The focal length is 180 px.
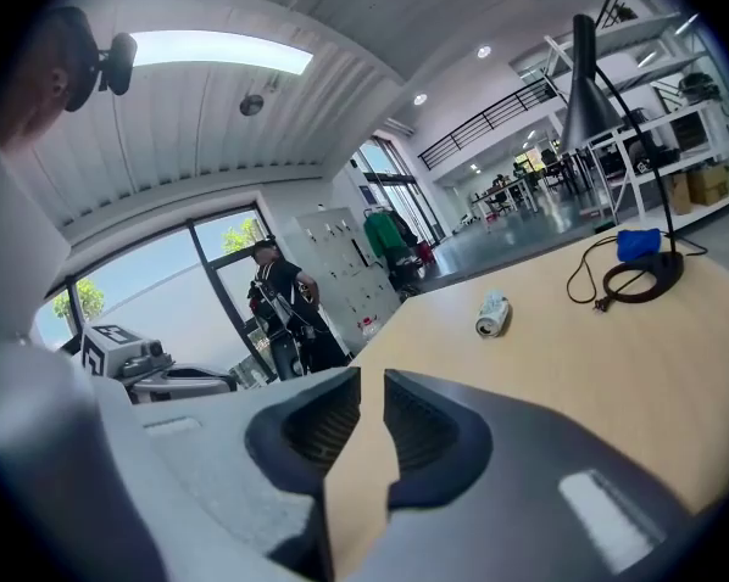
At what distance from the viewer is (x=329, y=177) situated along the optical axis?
2707mm

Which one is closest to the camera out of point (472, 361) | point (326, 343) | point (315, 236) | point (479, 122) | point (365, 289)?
point (472, 361)

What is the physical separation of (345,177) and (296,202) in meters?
1.335

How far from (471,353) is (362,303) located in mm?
1737

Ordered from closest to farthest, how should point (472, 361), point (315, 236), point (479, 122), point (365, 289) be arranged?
point (472, 361)
point (315, 236)
point (365, 289)
point (479, 122)

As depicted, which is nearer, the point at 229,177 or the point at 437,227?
the point at 229,177

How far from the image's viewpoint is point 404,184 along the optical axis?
15.163ft

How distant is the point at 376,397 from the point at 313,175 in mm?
3051

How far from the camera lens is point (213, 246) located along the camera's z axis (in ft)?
5.965

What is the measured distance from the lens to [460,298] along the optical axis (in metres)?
0.603

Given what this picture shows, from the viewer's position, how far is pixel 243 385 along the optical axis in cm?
169.4

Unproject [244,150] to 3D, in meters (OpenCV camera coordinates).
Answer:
(-1.348, -1.525, 1.529)

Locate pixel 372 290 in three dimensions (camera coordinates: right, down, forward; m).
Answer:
(0.095, -0.007, 2.221)

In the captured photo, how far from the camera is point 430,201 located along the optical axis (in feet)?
15.692

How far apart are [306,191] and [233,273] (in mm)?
1530

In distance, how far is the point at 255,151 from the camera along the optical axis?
1.645 metres

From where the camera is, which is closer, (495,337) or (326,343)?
(495,337)

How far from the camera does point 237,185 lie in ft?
5.808

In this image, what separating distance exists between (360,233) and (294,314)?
145.7 cm

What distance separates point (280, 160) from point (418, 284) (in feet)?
8.496

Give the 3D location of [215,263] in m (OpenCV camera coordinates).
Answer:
(-1.687, -0.288, 1.770)

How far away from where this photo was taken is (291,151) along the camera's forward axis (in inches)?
78.10

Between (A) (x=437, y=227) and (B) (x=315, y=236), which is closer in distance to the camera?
(B) (x=315, y=236)
